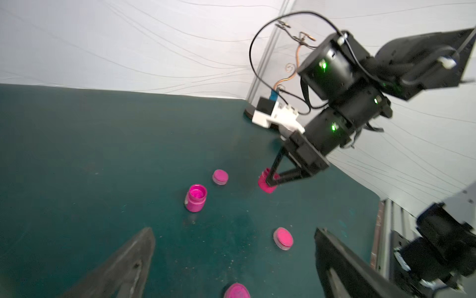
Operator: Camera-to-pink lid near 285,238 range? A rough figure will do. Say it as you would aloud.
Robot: twelve inches
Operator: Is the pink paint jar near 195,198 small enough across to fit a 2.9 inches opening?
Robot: yep
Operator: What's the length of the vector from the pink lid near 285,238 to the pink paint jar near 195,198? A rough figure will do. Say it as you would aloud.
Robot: seven inches
